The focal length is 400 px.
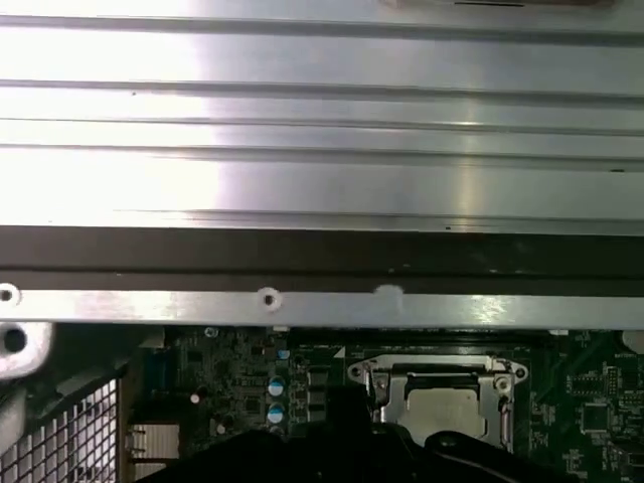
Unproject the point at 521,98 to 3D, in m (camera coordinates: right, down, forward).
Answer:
(0.127, -0.093, 0.250)

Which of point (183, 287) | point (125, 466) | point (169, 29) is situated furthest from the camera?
point (169, 29)

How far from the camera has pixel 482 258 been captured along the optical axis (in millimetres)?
76

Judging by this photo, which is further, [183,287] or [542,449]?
[542,449]

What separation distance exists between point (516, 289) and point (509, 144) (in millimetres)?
206

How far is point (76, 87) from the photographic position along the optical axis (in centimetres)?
24.4

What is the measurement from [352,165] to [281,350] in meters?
0.120

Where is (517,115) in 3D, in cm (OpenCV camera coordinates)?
(12.5, -8.2, 25.0)

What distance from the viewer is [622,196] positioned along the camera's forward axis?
256 millimetres

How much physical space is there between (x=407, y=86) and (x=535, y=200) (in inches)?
4.33

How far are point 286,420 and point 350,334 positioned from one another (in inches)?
2.36

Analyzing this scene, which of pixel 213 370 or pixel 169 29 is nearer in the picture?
pixel 213 370

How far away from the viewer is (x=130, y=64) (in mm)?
244

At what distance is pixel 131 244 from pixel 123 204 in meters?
0.192

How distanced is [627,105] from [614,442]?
0.674 feet

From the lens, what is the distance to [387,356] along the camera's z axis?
0.736 ft

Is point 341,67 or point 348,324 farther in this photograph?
point 341,67

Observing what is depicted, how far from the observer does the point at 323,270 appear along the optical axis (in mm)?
75

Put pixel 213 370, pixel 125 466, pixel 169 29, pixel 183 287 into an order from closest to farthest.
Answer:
pixel 183 287 < pixel 125 466 < pixel 213 370 < pixel 169 29

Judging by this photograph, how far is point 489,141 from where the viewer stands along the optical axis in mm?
251

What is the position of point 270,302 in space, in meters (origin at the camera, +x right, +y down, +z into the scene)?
(-0.009, 0.011, 0.076)

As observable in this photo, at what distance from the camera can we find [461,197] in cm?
25.3

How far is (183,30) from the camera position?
0.803 ft
